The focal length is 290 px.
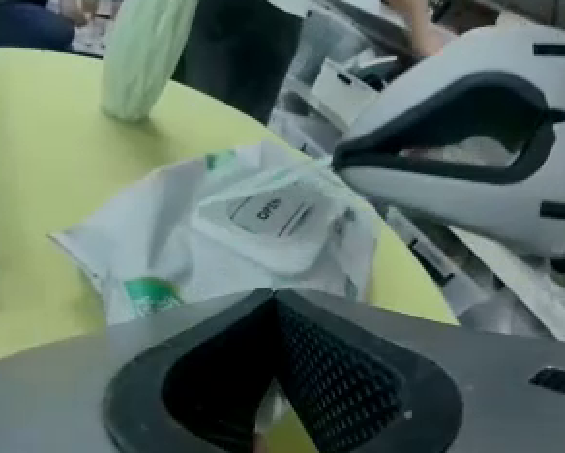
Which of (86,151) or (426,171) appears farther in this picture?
(86,151)

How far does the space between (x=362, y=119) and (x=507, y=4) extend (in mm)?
1607

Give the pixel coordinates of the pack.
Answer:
(221, 237)

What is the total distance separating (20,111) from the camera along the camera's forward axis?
14.4 cm

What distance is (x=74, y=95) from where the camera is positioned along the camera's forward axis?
188 mm

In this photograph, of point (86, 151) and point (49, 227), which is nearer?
point (49, 227)

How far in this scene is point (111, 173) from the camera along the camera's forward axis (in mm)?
166

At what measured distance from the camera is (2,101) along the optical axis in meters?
0.137

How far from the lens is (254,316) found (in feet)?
0.336

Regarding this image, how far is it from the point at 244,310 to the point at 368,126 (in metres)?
0.093

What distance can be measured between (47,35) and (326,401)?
1594mm

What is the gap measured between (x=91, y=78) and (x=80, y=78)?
13 millimetres

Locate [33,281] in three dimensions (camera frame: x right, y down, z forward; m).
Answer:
(-0.103, 0.029, 0.103)

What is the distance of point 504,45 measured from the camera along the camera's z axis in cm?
9.1

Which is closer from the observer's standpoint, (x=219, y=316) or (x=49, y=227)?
(x=219, y=316)

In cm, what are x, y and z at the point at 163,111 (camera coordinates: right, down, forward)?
(-11.6, -10.8, 25.3)

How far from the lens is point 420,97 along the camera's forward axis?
0.113 meters

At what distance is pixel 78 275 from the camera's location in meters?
0.118
